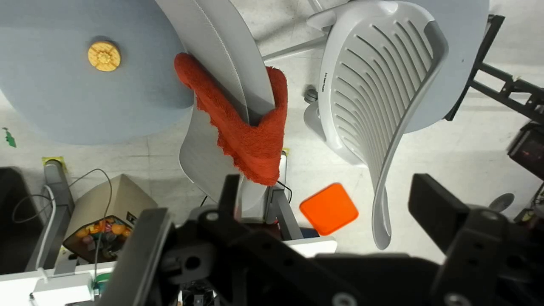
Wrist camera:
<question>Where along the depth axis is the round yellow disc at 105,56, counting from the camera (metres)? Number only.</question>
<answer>0.761</answer>
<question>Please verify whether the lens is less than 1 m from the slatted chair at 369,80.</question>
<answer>yes</answer>
